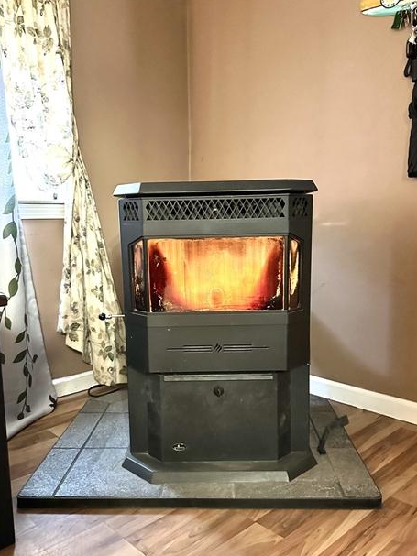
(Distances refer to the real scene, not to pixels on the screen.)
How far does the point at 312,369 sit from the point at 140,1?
195 centimetres

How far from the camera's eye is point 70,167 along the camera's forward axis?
6.76ft

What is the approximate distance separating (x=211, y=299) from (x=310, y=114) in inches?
45.1

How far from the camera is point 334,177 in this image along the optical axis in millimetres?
2123

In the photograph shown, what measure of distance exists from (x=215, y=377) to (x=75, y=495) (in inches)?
20.8

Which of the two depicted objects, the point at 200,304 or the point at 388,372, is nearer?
the point at 200,304

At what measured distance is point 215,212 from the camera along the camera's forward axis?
1.40 metres

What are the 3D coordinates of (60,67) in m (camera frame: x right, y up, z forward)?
(-0.60, 0.85, 2.00)

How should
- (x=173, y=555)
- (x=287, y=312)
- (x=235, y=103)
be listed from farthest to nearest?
(x=235, y=103) → (x=287, y=312) → (x=173, y=555)

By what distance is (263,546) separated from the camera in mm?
1195

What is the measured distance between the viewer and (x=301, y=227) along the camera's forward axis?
1440 millimetres

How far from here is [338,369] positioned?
216 cm

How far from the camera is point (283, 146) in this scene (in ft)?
7.51

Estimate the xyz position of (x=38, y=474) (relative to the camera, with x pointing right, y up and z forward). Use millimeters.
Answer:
(-533, -620, 1492)

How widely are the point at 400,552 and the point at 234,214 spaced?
0.97 m

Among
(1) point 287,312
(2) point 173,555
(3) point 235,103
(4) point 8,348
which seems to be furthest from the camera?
(3) point 235,103

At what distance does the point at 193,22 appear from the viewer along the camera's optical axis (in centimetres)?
263

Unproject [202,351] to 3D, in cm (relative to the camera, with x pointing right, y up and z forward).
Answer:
(-2, -22, 145)

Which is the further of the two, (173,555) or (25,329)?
(25,329)

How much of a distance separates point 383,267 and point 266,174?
74 centimetres

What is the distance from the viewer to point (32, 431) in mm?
1866

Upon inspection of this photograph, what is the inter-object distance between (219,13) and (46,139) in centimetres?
115

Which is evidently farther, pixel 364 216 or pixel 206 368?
pixel 364 216
